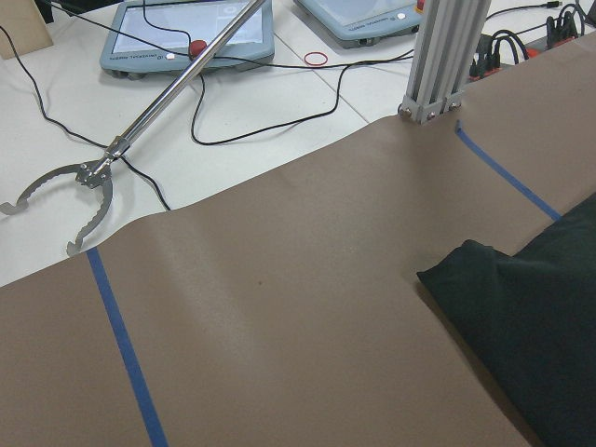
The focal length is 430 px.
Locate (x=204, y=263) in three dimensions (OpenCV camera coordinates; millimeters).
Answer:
(-86, 34, 394)

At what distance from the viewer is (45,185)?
0.598m

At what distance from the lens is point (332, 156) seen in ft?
1.538

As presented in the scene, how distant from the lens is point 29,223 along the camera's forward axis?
55.9 centimetres

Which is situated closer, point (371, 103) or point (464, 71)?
point (464, 71)

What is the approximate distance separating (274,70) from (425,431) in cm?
62.0

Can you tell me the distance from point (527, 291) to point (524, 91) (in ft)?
0.951

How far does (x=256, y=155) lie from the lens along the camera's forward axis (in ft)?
2.057

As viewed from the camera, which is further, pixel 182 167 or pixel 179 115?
pixel 179 115

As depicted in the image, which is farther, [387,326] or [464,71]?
[464,71]

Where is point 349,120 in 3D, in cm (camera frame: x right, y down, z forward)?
(7.9, -16.2, 66.7)

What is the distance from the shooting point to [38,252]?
0.532 m

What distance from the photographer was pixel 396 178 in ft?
1.469

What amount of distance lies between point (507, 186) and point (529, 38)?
495 millimetres

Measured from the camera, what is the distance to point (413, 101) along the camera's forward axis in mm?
479

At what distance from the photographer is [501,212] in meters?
0.419

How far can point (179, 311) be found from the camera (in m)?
0.366

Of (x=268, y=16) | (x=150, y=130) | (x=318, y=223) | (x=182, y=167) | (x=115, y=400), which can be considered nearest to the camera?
(x=115, y=400)

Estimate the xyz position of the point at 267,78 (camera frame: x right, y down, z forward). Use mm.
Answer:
(-52, -250, 734)

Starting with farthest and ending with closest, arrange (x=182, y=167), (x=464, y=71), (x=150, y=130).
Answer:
(x=150, y=130)
(x=182, y=167)
(x=464, y=71)

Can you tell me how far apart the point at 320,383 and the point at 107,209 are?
36.7cm

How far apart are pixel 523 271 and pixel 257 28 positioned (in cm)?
62.0

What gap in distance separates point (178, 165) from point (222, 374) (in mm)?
366
